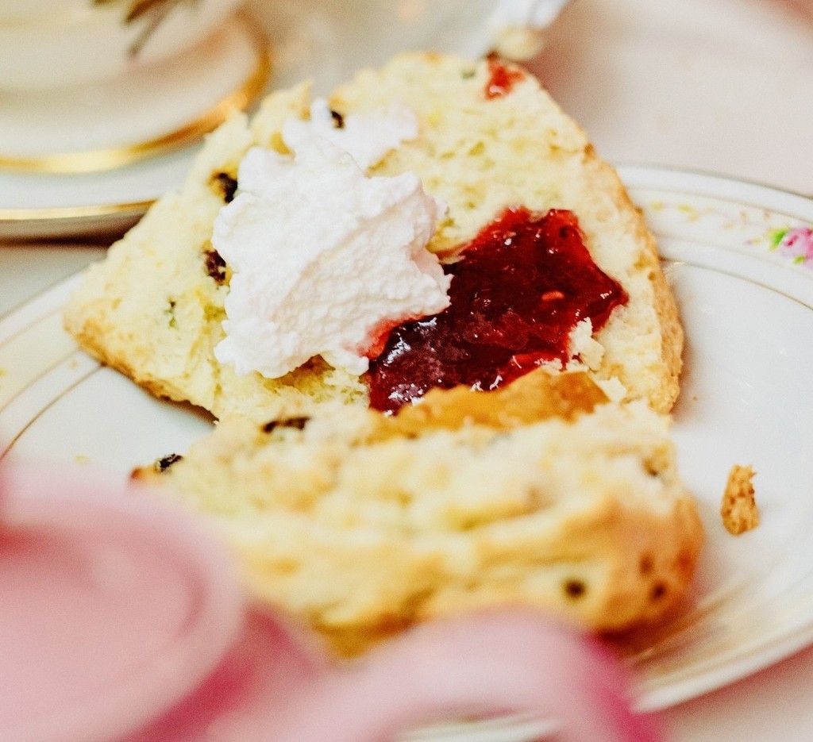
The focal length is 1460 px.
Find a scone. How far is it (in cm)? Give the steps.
Position in the image: (454, 166)
Endpoints: (69, 302), (625, 195)
Apparent size = √((625 − 69)² + (302 − 195)²) = 566 px
True size ≈ 8.8 cm
Depth = focal length × true size / apparent size = 1460 × 8.8 / 566 = 22.7 cm
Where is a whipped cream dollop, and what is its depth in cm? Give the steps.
Position in the image: (325, 247)
Endpoints: (273, 377), (378, 116)
Apparent size = √((378 − 273)² + (377 − 116)²) = 281 px
True size ≈ 4.0 cm
Depth = focal length × true size / apparent size = 1460 × 4.0 / 281 = 20.8 cm
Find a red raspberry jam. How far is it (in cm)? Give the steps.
Position in the image: (498, 310)
Endpoints: (371, 401), (586, 249)
Apparent size = √((586 − 371)² + (401 − 249)²) = 263 px
True size ≈ 3.8 cm
Depth = focal length × true size / apparent size = 1460 × 3.8 / 263 = 21.1 cm
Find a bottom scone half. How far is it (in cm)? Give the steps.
Position in the image: (446, 516)
Endpoints: (133, 475), (699, 520)
Apparent size = √((699 − 133)² + (520 − 475)²) = 568 px
True size ≈ 6.3 cm
Depth = focal length × true size / apparent size = 1460 × 6.3 / 568 = 16.2 cm
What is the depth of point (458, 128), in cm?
23.4
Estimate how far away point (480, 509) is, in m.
0.16
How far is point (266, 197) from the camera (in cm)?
20.7
